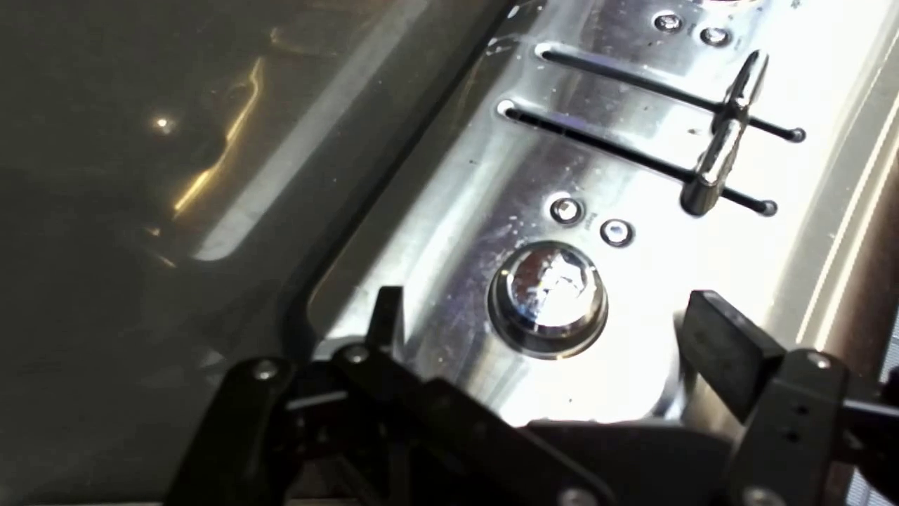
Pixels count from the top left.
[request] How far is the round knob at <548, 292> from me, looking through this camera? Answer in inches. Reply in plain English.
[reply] The round knob at <548, 292> lies at roughly 6.8 inches from the camera.
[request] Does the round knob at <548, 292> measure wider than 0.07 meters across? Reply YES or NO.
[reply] NO
